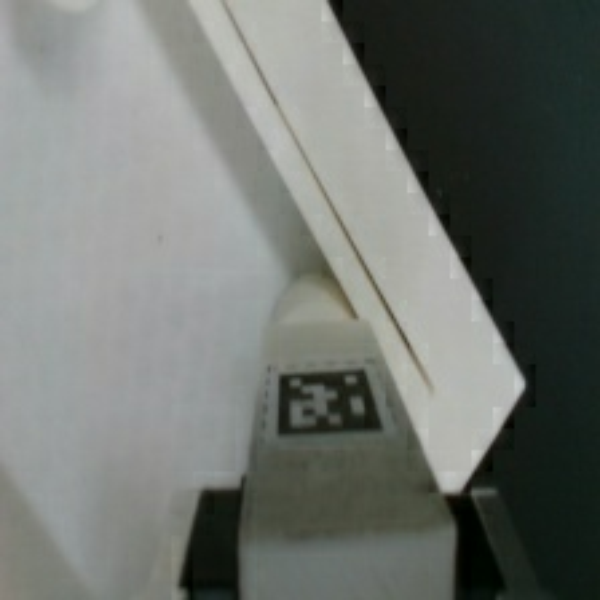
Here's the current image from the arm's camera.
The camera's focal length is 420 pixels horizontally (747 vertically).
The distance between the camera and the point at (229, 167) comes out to 6 inches.
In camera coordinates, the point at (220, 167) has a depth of 6 inches.
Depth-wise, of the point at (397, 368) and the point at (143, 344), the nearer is the point at (397, 368).
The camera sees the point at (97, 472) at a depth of 6 inches.
